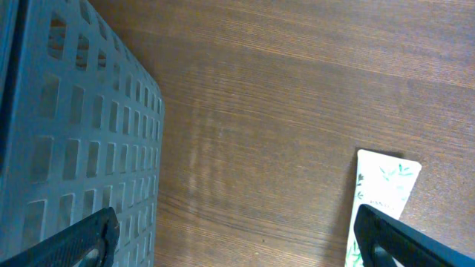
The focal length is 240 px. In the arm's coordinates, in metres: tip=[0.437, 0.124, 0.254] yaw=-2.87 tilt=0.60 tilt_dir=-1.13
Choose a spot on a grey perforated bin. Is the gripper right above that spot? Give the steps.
Grey perforated bin: pixel (83, 107)
Where the gripper would land: (257, 180)
Offset right in the image ≈ -0.114 m
Offset up in the image ≈ 0.060 m
Image right, in the arm's axes = (cos(yaw), sin(yaw)) = (cos(-2.87), sin(-2.87)) = (-0.963, -0.268)
Image up, in the arm's axes = (-sin(yaw), cos(yaw)) = (0.268, -0.963)
Move = offset right · image right + offset up · image up = -0.114 · (-0.963, -0.268) + 0.060 · (0.268, -0.963) = (0.126, -0.027) m
Goal = tip + move = (0.437, 0.124) + (0.126, -0.027) = (0.563, 0.097) m
Distance to move = √(0.126² + (-0.027)²) = 0.129 m
Lined up (within 0.02 m)? 0.129 ≥ 0.02, so no
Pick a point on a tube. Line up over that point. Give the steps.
Tube: pixel (387, 173)
Where the gripper would land: (257, 180)
Offset right in the image ≈ 0.179 m
Offset up in the image ≈ 0.012 m
Image right, in the arm's axes = (cos(yaw), sin(yaw)) = (cos(-2.87), sin(-2.87)) = (-0.963, -0.268)
Image up, in the arm's axes = (-sin(yaw), cos(yaw)) = (0.268, -0.963)
Move = offset right · image right + offset up · image up = 0.179 · (-0.963, -0.268) + 0.012 · (0.268, -0.963) = (-0.169, -0.060) m
Goal = tip + move = (0.437, 0.124) + (-0.169, -0.060) = (0.268, 0.064) m
Distance to move = √((-0.169)² + (-0.060)²) = 0.179 m
Lined up to begin with (within 0.02 m)? 0.179 ≥ 0.02, so no
